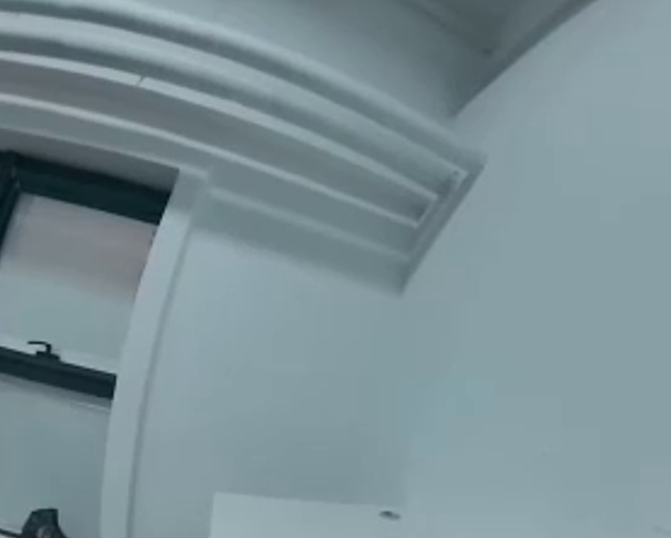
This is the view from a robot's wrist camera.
(1) Let me know the depth of pixel (291, 459). Use cm.
Solution: roughly 144cm
(2) For the log: distance between pixel (318, 345) and pixel (442, 449) in cm?
Solution: roughly 76cm
(3) What's the camera depth reading for pixel (471, 212) in cm?
Solution: roughly 133cm
(4) Let me know the depth of pixel (459, 265). Use cm.
Solution: roughly 126cm
